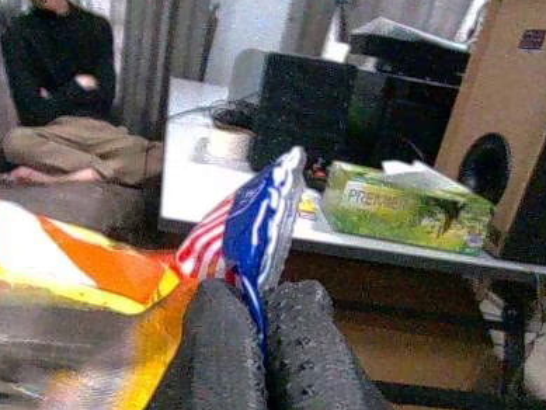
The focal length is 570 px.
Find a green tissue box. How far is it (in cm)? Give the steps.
Pixel: (407, 204)
Opposite edges: (326, 188), (490, 217)
Size in pixels = √((490 − 326)² + (217 − 188)²) = 167 px
Real size ≈ 20.5 cm
Depth = focal length × real size ÷ size in pixels = 570 × 20.5 ÷ 167 = 70.0 cm
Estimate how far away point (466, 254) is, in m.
0.723
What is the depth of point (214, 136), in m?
1.021
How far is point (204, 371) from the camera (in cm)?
6.6
